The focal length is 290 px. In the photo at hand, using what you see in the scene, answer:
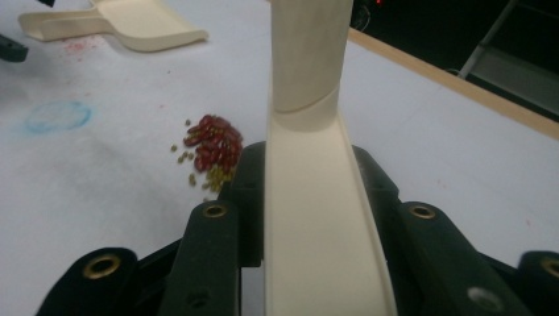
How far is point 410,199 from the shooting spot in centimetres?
24.4

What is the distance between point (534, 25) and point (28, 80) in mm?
1713

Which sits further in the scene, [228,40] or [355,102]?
[228,40]

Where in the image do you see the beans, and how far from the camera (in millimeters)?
(215,149), 246 millimeters

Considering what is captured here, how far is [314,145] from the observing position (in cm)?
9.3

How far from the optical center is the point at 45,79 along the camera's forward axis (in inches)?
11.17

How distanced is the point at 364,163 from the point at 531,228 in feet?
0.801

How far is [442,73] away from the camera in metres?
0.460

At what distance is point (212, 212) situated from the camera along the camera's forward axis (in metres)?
0.074

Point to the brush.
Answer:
(310,163)

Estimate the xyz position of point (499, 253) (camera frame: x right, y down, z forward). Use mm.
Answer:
(169, 74, 218)

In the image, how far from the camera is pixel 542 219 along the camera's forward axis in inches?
9.82

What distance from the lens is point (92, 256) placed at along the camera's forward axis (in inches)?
2.39

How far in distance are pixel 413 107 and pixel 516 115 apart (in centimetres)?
17.4

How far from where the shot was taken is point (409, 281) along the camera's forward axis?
63 mm

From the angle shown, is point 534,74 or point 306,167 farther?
point 534,74

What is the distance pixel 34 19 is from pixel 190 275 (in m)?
0.417

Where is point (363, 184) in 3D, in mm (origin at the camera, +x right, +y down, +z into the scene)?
(24, 8, 82)

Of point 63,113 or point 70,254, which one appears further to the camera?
point 63,113
